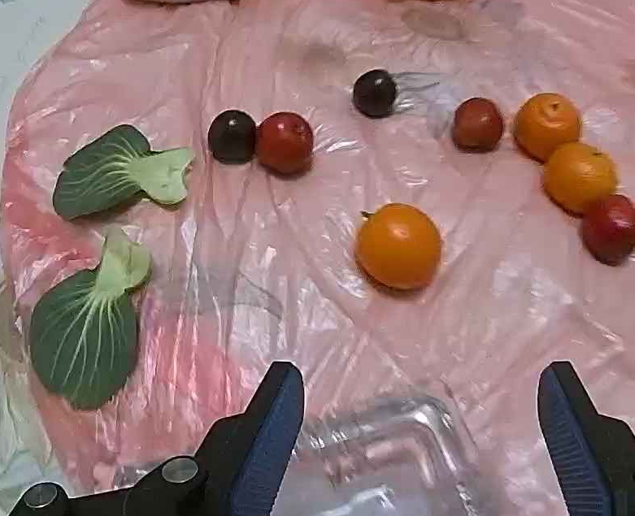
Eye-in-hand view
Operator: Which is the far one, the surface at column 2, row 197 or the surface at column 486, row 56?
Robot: From the camera's viewpoint, the farther of the surface at column 2, row 197 and the surface at column 486, row 56 is the surface at column 486, row 56.
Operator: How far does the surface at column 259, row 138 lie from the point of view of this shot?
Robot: The distance from the camera to the surface at column 259, row 138 comes out to 26.0 centimetres.
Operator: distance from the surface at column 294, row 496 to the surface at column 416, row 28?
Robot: The surface at column 294, row 496 and the surface at column 416, row 28 are 33.1 centimetres apart.
